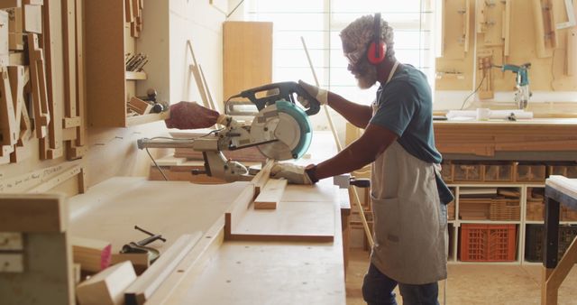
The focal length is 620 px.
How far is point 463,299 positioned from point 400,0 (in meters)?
2.94

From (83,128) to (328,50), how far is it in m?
3.54

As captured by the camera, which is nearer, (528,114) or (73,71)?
(73,71)

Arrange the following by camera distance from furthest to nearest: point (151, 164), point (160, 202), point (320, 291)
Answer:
point (151, 164) → point (160, 202) → point (320, 291)

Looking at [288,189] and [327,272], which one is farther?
[288,189]

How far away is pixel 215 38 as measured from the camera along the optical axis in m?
4.96

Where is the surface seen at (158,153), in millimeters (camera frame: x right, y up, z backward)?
(-743, -8, -3559)

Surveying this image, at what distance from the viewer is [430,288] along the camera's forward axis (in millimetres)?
2389

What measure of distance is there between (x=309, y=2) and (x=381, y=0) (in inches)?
26.2

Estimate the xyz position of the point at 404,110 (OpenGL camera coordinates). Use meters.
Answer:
(0.41, 0.15, -2.22)

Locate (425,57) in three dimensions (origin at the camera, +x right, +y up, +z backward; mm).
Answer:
(1270, 884, -5801)

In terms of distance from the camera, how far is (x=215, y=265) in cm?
153

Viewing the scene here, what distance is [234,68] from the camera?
5.15 meters

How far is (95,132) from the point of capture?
2691 mm

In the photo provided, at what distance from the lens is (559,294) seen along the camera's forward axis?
407 centimetres

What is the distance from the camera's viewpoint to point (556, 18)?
5.42 m

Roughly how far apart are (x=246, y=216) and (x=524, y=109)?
3.93 metres

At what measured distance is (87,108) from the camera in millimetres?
2600

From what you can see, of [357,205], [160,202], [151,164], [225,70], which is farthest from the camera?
[225,70]

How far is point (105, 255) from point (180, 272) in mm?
246

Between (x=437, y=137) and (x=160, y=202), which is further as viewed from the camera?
(x=437, y=137)

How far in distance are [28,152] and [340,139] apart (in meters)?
3.65

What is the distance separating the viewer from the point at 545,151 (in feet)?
15.0
